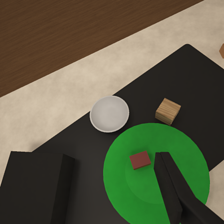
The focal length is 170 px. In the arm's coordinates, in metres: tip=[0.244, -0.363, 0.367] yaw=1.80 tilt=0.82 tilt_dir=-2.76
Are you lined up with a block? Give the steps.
Block: pixel (140, 160)
Spot straight below the gripper: (119, 180)
Error right in the picture ≈ 0.043 m
Error up in the picture ≈ 0.036 m
Picture right, in the arm's axes = (cos(yaw), sin(yaw)) = (cos(1.80), sin(1.80)) = (-0.227, 0.974)
Picture up, in the arm's axes = (-sin(yaw), cos(yaw)) = (-0.974, -0.227)
Move = error right · picture right + error up · picture up = 0.043 · (-0.227, 0.974) + 0.036 · (-0.974, -0.227) = (-0.045, 0.034) m
New position = tip + move = (0.244, -0.363) + (-0.045, 0.034) = (0.199, -0.329) m
Distance to move = √((-0.045)² + 0.034²) = 0.056 m
Lined up (within 0.02 m)? 0.056 ≥ 0.02, so no
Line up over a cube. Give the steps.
Cube: pixel (167, 111)
Spot straight below the gripper: (119, 180)
Error right in the picture ≈ 0.105 m
Error up in the picture ≈ 0.134 m
Picture right, in the arm's axes = (cos(yaw), sin(yaw)) = (cos(1.80), sin(1.80)) = (-0.227, 0.974)
Picture up, in the arm's axes = (-sin(yaw), cos(yaw)) = (-0.974, -0.227)
Move = error right · picture right + error up · picture up = 0.105 · (-0.227, 0.974) + 0.134 · (-0.974, -0.227) = (-0.154, 0.072) m
New position = tip + move = (0.244, -0.363) + (-0.154, 0.072) = (0.090, -0.291) m
Distance to move = √((-0.154)² + 0.072²) = 0.170 m
Lined up before moving (within 0.02 m)? 0.170 ≥ 0.02, so no
